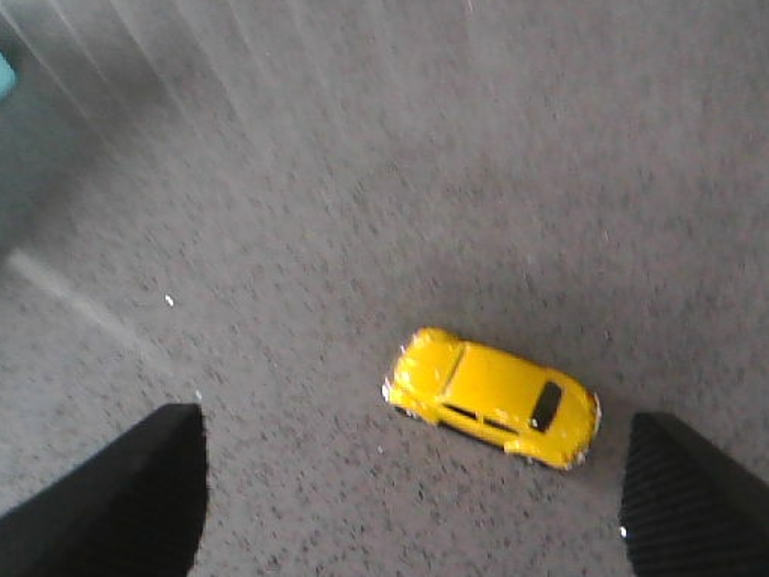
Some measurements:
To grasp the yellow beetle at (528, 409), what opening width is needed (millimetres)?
46 millimetres
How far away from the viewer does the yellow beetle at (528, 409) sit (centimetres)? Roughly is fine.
36 centimetres
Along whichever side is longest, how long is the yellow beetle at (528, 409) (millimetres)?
111 millimetres
